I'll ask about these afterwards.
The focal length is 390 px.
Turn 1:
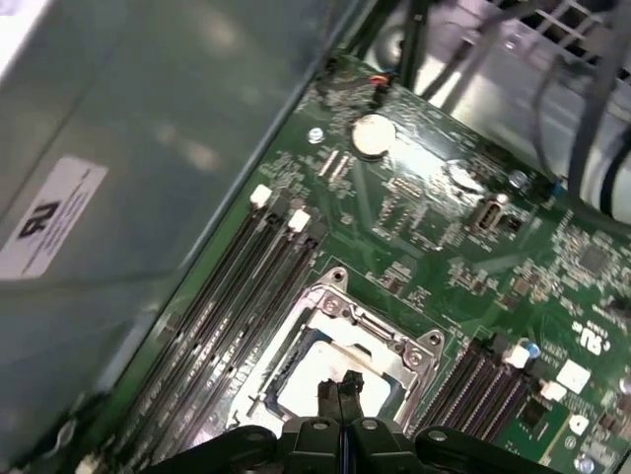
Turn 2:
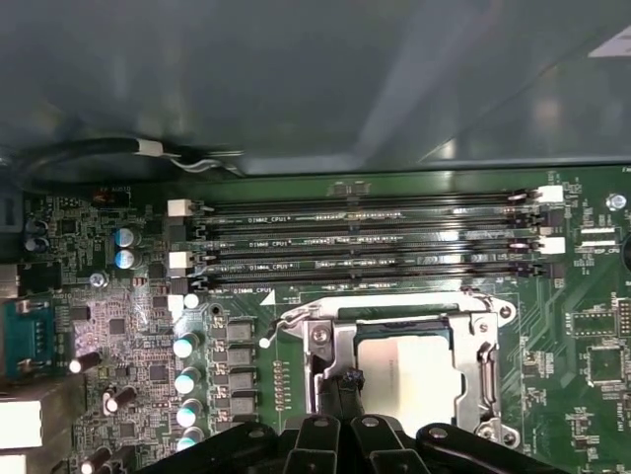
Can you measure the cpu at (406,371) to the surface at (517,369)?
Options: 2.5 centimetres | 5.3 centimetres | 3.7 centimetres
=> 5.3 centimetres
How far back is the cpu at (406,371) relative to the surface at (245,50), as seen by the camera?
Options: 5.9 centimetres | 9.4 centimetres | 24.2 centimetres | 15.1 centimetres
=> 9.4 centimetres
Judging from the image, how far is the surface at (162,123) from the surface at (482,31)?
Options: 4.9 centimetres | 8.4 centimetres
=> 8.4 centimetres
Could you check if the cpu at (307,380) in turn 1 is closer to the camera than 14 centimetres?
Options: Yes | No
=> No
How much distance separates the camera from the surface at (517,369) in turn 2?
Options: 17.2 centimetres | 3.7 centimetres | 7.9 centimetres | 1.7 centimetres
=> 17.2 centimetres
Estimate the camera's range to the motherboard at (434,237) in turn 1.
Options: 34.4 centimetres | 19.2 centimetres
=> 19.2 centimetres
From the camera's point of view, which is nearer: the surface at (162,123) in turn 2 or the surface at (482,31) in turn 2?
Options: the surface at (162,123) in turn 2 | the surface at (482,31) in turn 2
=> the surface at (482,31) in turn 2
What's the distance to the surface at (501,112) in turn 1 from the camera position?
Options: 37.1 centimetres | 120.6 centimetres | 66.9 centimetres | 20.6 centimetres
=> 20.6 centimetres
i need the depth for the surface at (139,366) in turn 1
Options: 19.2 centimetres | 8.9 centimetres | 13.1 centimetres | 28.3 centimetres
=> 19.2 centimetres
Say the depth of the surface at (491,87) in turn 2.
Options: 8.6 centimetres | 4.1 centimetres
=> 8.6 centimetres
